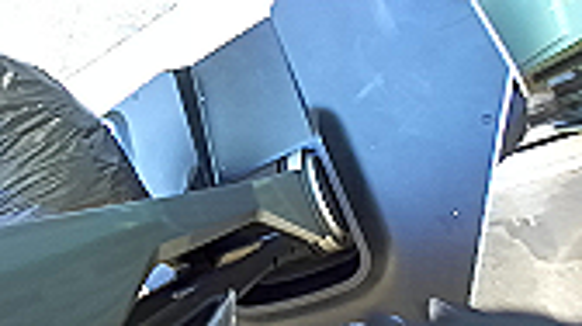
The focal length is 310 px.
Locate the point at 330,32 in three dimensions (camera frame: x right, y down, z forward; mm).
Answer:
(56, -180, 431)

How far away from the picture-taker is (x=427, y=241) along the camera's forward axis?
0.35m

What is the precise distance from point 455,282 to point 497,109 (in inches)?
7.73

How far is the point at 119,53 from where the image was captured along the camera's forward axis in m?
0.92

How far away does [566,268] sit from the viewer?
1.878 feet

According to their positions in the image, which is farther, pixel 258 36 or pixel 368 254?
pixel 258 36

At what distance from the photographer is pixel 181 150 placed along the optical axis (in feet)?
1.74

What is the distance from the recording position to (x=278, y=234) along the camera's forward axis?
0.29 meters

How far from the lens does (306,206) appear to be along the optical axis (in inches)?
12.33

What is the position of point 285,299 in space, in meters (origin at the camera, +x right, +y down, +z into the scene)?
(-0.005, 0.169, 0.386)

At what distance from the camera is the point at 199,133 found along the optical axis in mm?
536

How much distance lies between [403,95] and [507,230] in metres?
0.41

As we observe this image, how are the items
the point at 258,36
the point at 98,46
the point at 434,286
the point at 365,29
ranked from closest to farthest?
the point at 434,286 < the point at 365,29 < the point at 258,36 < the point at 98,46

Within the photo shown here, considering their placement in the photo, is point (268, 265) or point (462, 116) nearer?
point (268, 265)

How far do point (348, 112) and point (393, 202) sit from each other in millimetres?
127

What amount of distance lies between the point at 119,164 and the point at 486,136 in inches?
15.24

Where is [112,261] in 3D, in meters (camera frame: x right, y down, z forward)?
(-0.072, 0.040, 0.127)

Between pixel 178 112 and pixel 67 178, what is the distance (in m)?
0.30

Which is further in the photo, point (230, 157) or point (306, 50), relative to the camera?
point (230, 157)

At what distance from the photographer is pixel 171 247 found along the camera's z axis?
156 millimetres

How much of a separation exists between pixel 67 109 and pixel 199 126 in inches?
10.54

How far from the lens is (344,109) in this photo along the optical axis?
1.340ft

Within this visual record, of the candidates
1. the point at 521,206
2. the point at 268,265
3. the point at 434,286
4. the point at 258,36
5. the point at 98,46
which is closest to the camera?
the point at 268,265
